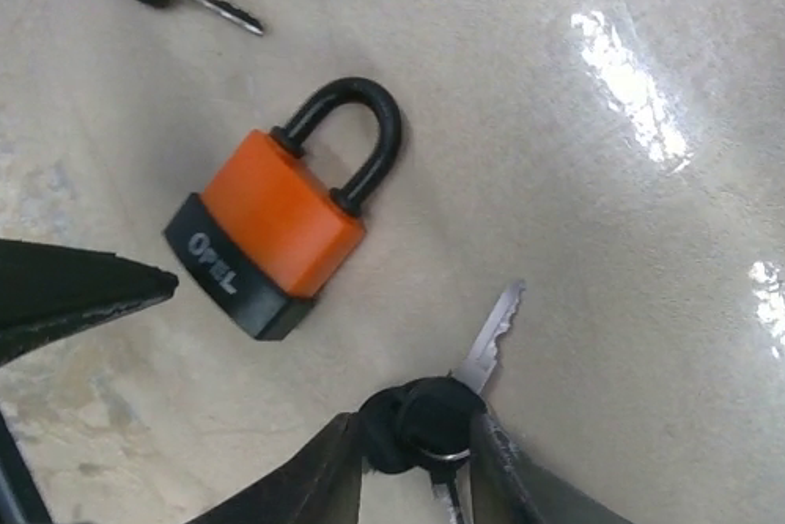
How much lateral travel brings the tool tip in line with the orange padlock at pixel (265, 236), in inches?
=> 1.5 left
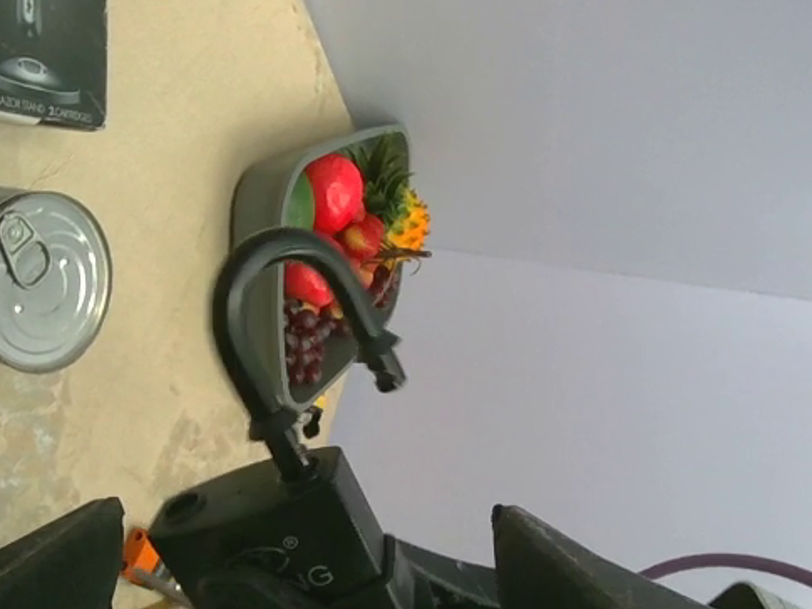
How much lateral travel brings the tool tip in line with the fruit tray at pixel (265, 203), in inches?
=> 2.1 left
